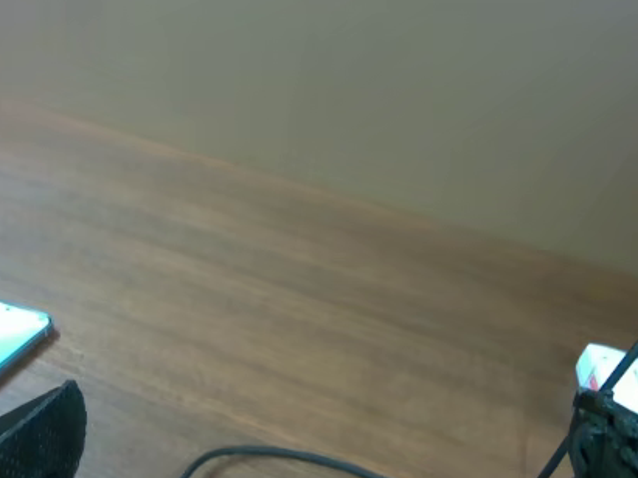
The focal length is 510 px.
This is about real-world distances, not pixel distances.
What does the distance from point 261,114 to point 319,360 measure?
35.6cm

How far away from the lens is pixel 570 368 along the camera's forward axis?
406mm

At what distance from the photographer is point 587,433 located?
88mm

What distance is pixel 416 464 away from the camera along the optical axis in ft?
0.985

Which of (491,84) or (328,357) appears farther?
(491,84)

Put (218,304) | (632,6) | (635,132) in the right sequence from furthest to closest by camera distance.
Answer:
(635,132) > (632,6) > (218,304)

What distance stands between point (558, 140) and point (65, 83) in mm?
621

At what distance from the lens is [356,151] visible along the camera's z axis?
0.605m

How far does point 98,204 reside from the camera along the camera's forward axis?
50.1 cm

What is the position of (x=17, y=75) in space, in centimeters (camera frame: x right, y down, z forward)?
(-41.0, -22.3, 68.5)

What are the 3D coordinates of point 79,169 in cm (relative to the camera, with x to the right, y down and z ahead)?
(-26.4, -7.6, 55.8)

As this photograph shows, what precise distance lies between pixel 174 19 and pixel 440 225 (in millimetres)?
401

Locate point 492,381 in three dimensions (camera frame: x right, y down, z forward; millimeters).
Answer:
(131, 107, 377)

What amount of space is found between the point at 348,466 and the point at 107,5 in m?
0.591

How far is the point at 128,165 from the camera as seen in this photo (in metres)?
0.589

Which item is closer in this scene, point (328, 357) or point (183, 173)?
point (328, 357)

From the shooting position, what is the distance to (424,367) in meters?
0.377

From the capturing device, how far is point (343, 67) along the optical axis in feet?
1.858

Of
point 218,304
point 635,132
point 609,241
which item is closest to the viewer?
point 218,304

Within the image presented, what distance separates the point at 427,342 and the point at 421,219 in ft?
0.758

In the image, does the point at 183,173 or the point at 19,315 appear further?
the point at 183,173

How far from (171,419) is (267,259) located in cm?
19.4

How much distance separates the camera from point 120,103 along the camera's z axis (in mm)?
662
